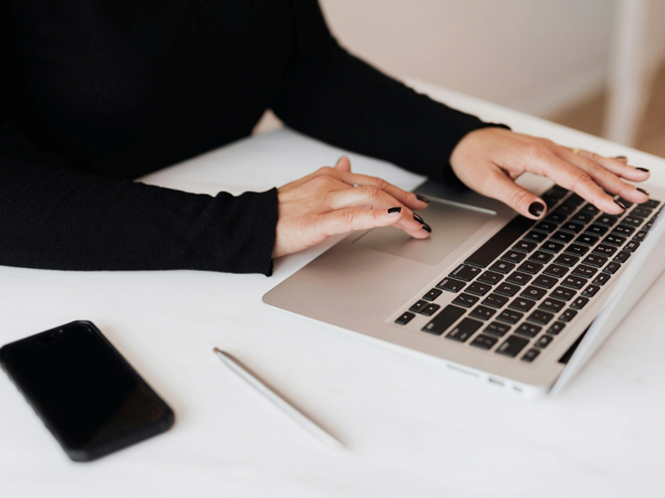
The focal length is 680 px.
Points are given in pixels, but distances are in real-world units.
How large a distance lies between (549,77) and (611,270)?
7.86ft

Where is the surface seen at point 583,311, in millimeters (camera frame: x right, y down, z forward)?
(200, 50, 542)

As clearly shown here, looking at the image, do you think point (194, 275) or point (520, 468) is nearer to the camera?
point (520, 468)

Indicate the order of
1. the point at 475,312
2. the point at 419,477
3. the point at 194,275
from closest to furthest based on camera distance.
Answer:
the point at 419,477 < the point at 475,312 < the point at 194,275

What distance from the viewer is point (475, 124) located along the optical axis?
2.79 ft

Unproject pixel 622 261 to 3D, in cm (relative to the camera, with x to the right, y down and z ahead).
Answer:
(26, 1, 62)

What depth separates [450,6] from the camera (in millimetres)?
2250

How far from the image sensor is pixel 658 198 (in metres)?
0.75

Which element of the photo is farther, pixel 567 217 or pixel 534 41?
pixel 534 41

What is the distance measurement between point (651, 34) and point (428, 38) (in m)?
1.27

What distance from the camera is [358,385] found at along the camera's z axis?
0.50 meters

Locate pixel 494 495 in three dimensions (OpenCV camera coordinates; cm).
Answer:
(10, 15, 41)

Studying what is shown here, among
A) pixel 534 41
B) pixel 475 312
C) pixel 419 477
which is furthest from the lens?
pixel 534 41

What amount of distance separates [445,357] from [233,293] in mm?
220

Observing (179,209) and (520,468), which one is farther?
(179,209)

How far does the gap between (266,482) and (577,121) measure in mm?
2641

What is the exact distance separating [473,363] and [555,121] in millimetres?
2455

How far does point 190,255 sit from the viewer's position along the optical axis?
65 cm

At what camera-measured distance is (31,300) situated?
627 millimetres

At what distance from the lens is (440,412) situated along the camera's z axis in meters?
0.48

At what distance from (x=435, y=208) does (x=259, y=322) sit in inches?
11.1

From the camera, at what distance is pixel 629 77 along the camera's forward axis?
8.44 feet

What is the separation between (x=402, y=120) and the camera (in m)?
0.92
